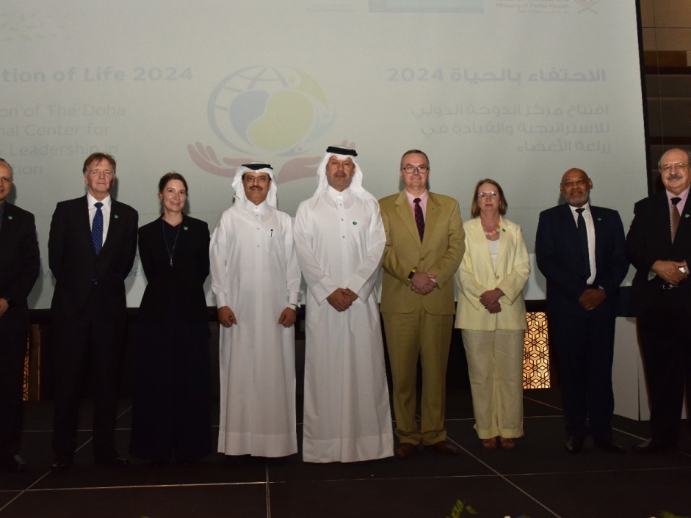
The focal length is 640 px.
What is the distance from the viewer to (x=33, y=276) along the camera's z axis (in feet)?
11.0

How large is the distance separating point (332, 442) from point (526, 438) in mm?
1309

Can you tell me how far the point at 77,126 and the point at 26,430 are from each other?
2259 millimetres

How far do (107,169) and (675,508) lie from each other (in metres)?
3.09

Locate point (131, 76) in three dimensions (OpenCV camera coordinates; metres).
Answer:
(-1.65, -1.41, 4.87)

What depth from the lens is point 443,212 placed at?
3.67 meters

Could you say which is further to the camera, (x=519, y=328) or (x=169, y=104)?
(x=169, y=104)

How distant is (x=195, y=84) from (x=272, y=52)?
0.65 metres

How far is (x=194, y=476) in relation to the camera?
310 centimetres

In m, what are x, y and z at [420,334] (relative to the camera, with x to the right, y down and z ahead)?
(0.42, 0.42, 3.59)

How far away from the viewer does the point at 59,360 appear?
329 centimetres

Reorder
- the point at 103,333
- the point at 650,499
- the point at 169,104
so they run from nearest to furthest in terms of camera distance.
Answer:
1. the point at 650,499
2. the point at 103,333
3. the point at 169,104

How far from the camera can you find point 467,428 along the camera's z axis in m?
4.27

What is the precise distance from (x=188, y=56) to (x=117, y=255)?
86.1 inches

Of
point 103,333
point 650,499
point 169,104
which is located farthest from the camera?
point 169,104

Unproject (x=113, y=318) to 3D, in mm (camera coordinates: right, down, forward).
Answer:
(-1239, 316, 3371)

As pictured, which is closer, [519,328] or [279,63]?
[519,328]

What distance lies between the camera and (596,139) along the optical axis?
518 centimetres

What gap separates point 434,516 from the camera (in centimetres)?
249

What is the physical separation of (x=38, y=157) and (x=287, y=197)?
1.92m

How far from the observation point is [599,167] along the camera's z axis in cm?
517

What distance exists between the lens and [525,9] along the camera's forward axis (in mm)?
5176
